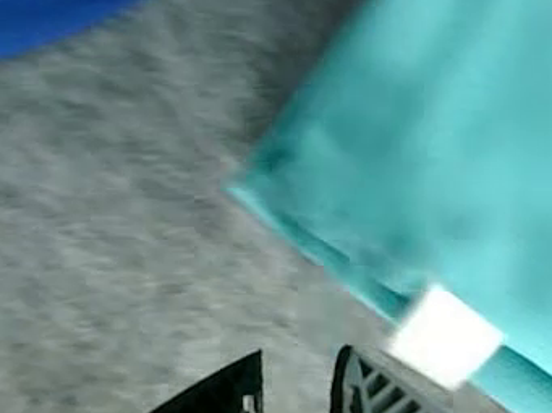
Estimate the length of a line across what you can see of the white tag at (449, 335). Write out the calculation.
Physical size ≈ 1.3 cm
Edges: (421, 372), (470, 308)
Apparent size = √((470 − 421)² + (372 − 308)²) = 81 px
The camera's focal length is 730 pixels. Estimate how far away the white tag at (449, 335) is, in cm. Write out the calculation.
Distance = focal length × physical size / apparent size = 730 × 1.3 / 81 = 11.7 cm
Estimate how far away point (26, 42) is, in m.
0.128
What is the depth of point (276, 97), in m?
0.136
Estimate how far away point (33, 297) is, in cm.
14.4
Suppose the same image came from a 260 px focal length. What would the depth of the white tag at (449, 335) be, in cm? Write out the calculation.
Distance = focal length × physical size / apparent size = 260 × 1.3 / 81 = 4.2 cm
